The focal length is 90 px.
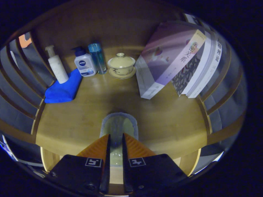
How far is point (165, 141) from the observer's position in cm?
16.4

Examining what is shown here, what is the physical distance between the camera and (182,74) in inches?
8.01

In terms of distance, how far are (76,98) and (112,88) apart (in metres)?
0.118

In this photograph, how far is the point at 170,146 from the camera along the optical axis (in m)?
0.155

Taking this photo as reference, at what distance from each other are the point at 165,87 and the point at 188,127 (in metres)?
0.154

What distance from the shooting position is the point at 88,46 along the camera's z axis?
0.185 meters

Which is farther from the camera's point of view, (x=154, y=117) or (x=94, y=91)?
(x=94, y=91)

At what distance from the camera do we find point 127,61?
23.3 cm

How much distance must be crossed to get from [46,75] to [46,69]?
31mm

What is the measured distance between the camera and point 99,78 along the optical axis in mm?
281

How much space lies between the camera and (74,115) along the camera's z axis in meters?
0.192

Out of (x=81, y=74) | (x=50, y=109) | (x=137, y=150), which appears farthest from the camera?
(x=81, y=74)

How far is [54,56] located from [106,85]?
227mm

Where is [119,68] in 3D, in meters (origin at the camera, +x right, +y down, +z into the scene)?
(-0.030, -0.095, 0.232)

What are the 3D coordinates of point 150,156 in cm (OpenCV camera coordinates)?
(2.3, 6.4, 6.7)

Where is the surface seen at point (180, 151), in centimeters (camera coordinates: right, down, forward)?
(12.4, 13.9, 14.5)

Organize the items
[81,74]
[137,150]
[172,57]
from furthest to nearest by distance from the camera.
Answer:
1. [81,74]
2. [172,57]
3. [137,150]

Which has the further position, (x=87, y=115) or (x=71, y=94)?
(x=71, y=94)

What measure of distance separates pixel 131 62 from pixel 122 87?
89 mm

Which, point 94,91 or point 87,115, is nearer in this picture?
point 87,115

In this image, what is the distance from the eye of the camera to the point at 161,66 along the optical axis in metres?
0.161

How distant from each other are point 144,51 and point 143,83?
0.429 feet

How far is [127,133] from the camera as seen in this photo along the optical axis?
144mm
